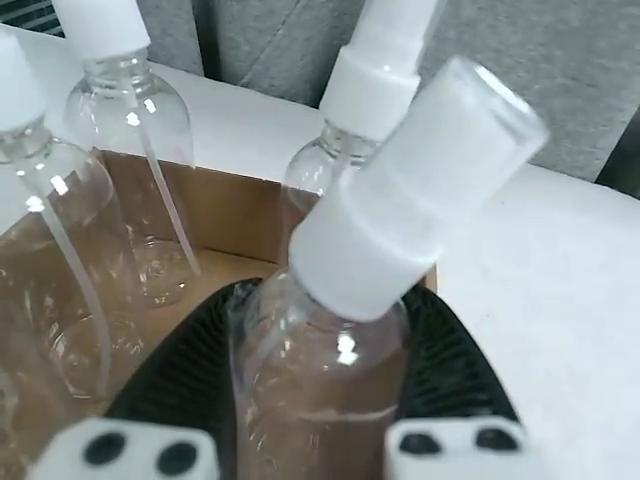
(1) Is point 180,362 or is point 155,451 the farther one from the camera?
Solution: point 180,362
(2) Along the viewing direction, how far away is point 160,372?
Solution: ~3.7 inches
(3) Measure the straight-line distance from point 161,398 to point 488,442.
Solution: ~2.4 inches
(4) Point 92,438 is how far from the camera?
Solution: ~3.0 inches
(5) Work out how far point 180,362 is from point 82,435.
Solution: ~1.0 inches
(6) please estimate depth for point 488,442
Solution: ~3.1 inches
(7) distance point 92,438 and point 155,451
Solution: ~0.5 inches
